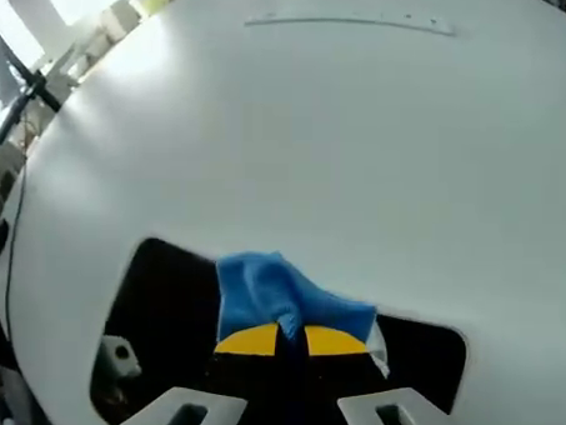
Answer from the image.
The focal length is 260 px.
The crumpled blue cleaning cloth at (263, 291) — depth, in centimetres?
11.6
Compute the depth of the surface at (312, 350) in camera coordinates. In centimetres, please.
8.4
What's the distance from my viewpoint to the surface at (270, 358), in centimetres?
7.8
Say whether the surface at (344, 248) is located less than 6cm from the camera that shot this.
no
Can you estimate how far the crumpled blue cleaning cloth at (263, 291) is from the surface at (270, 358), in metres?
0.040
